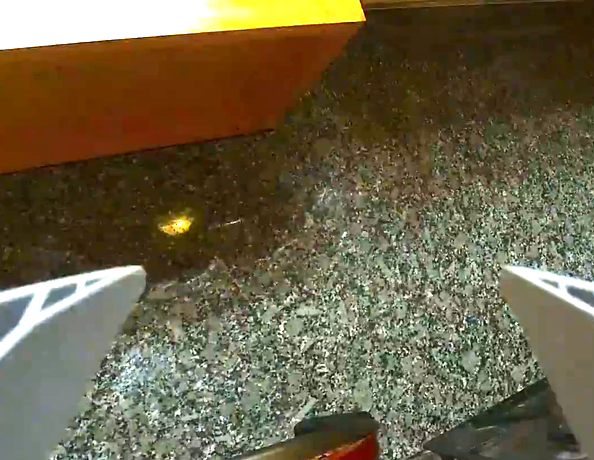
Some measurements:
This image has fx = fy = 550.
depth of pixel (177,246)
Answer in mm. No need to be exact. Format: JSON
{"answer_mm": 665}
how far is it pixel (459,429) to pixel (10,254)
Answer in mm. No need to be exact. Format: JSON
{"answer_mm": 545}
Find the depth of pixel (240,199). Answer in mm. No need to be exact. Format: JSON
{"answer_mm": 704}
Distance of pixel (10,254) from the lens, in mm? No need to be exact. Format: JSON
{"answer_mm": 598}
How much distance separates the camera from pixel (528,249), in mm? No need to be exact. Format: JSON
{"answer_mm": 857}
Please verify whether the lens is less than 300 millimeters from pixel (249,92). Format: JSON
{"answer": false}
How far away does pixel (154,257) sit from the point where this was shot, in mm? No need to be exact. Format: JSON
{"answer_mm": 654}
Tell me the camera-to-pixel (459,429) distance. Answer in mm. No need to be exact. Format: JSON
{"answer_mm": 658}
